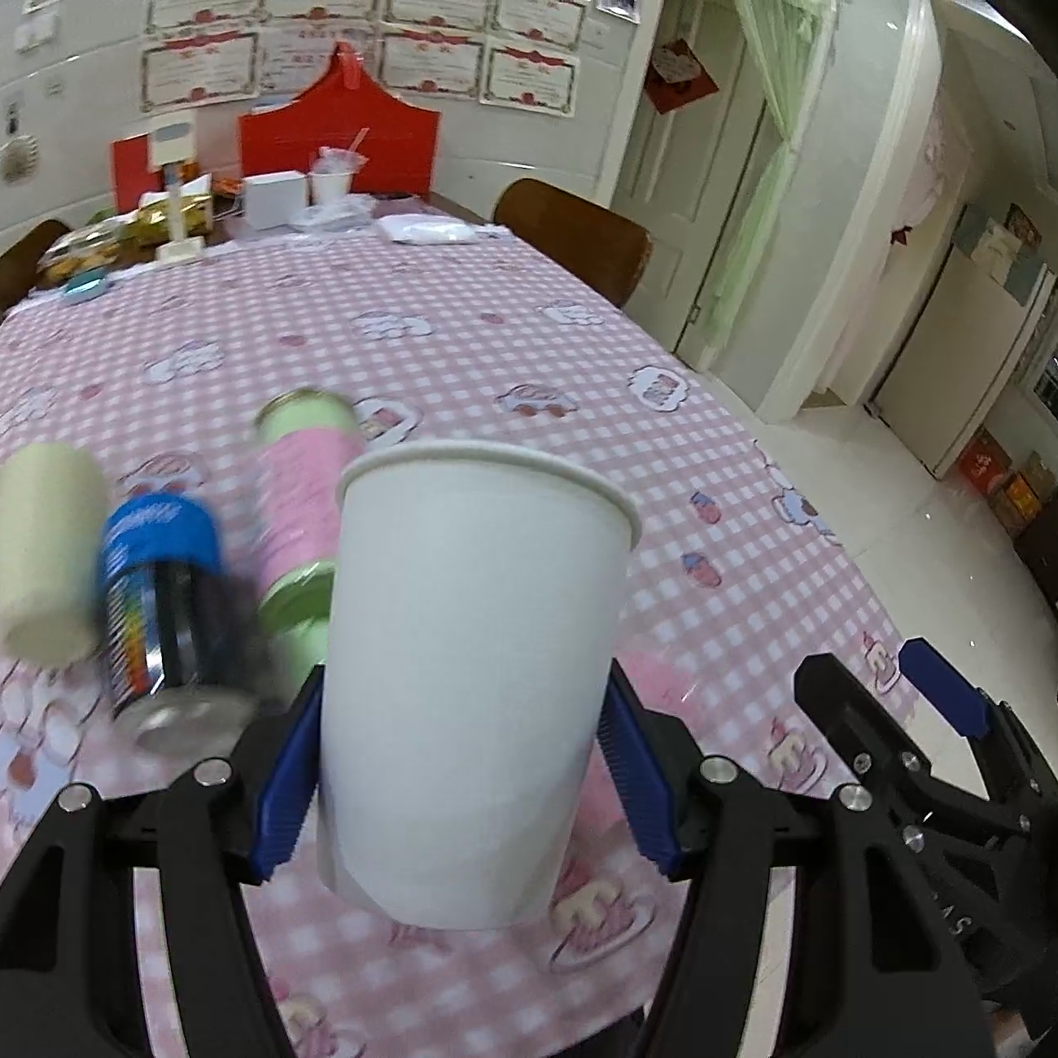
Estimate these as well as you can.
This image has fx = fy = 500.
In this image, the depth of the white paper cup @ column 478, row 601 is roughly 8 cm.
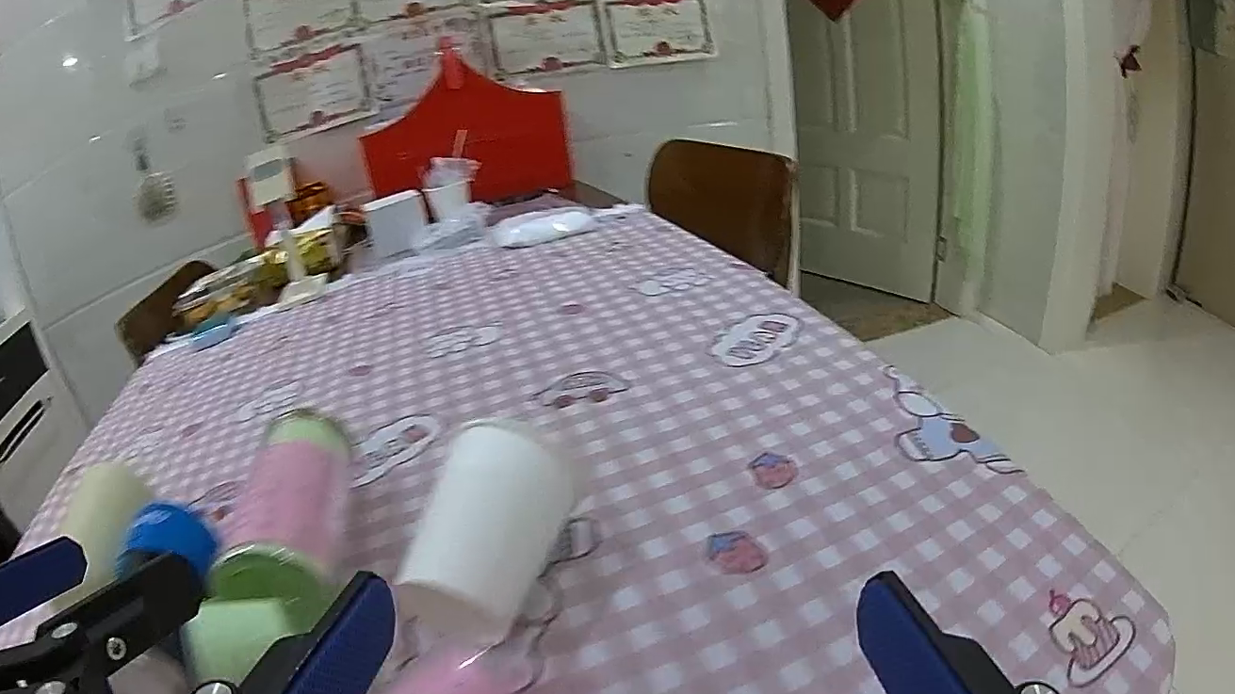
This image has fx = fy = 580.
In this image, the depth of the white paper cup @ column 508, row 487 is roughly 25 cm.
